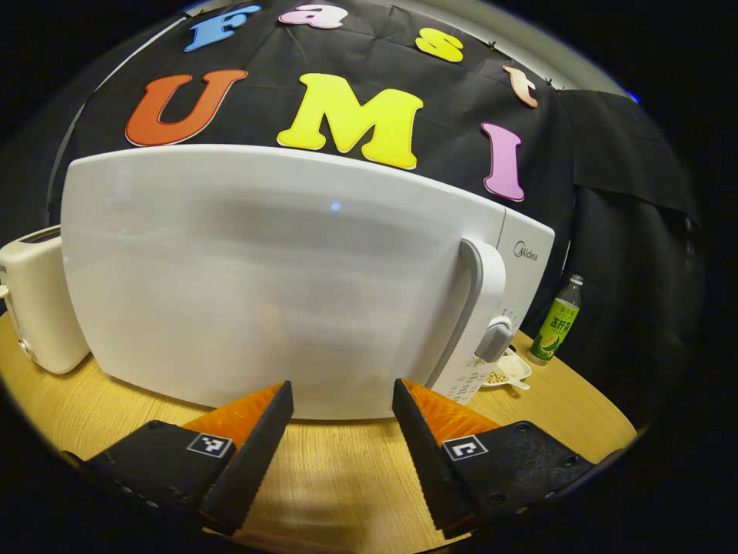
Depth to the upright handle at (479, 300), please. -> Around 12.7 centimeters
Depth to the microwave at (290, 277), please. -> Around 12.9 centimeters
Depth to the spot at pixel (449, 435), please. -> Around 7.7 centimeters
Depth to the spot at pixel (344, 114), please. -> Around 44.8 centimeters
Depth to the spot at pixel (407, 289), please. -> Around 14.9 centimeters
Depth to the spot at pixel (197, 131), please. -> Around 35.1 centimeters
